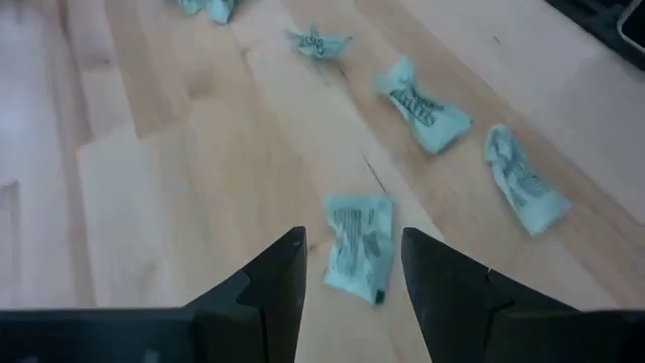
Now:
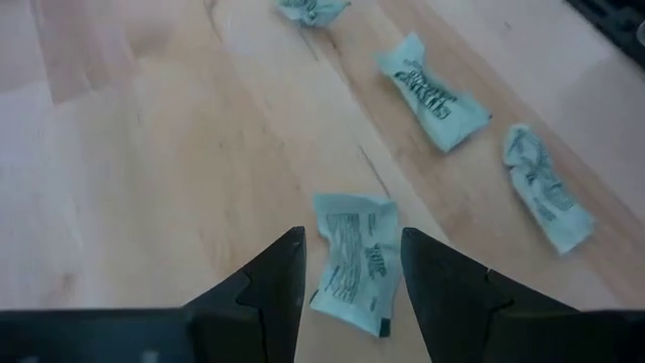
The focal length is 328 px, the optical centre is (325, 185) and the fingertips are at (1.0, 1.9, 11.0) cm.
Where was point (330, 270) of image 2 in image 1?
[335, 252]
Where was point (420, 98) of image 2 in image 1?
[411, 110]
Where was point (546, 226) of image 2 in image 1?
[519, 211]
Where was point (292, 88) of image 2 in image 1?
[308, 111]
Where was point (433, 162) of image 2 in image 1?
[425, 164]
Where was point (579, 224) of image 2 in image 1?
[552, 208]
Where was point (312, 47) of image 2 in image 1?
[324, 76]
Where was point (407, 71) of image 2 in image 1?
[400, 88]
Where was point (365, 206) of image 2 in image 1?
[366, 203]
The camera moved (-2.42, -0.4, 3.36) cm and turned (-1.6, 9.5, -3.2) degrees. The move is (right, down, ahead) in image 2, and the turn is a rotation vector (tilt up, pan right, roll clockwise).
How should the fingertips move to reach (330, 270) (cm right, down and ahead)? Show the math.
In image 1: (335, 252)
Lens distortion: small
With the camera's turn undone = (335, 252) rotated by (1.6, -9.5, 3.2) degrees = (277, 242)
Shift in x = 277 - 330 = -53 px
Pixels from centre = 277 - 325 = -48 px
Depth = (focal length * move right - pixels from centre * move ahead) / shift = (328 * (-2.42) - (-48) * 3.36) / (-53) = (-793.76 - (-161.28)) / (-53) = -632.48 / (-53) = 11.9 cm
Right of the camera = (x - centre x) * depth / focal length = (330 - 325) * 11.9 / 328 = 0.2 cm
Down from the camera = (y - centre y) * depth / focal length = (270 - 185) * 11.9 / 328 = 3.1 cm
Offset = (right, down, depth) - fingertips = (0.2, 3.1, 11.9) - (1.0, 1.9, 11.0) = (-0.8, 1.2, 0.9) cm
Would the fingertips close on that exact spot? maybe
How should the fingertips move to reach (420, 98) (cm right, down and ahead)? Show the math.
In image 1: (411, 110)
Lens distortion: small
With the camera's turn undone = (411, 110) rotated by (1.6, -9.5, 3.2) degrees = (359, 106)
Shift in x = 359 - 420 = -61 px
Pixels from centre = 359 - 325 = 34 px
Depth = (focal length * move right - pixels from centre * move ahead) / shift = (328 * (-2.42) - 34 * 3.36) / (-61) = (-793.76 - 114.24) / (-61) = -908 / (-61) = 14.9 cm
Right of the camera = (x - centre x) * depth / focal length = (420 - 325) * 14.9 / 328 = 4.3 cm
Down from the camera = (y - centre y) * depth / focal length = (98 - 185) * 14.9 / 328 = -4.0 cm
Offset = (right, down, depth) - fingertips = (4.3, -4.0, 14.9) - (1.0, 1.9, 11.0) = (3.3, -5.9, 3.9) cm
Would the fingertips close on that exact spot? no
